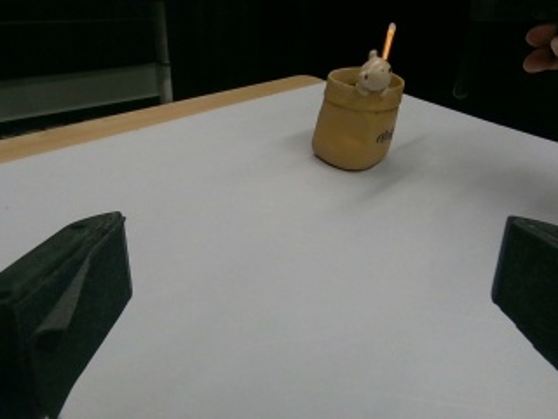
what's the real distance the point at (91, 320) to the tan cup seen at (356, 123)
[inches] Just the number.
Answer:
12.1
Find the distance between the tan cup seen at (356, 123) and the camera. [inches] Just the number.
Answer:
13.4
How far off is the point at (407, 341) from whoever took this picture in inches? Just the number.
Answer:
8.3
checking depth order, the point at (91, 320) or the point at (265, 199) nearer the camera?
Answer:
point at (91, 320)
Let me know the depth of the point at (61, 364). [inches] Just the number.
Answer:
2.4
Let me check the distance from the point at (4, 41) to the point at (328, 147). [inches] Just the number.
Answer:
59.0
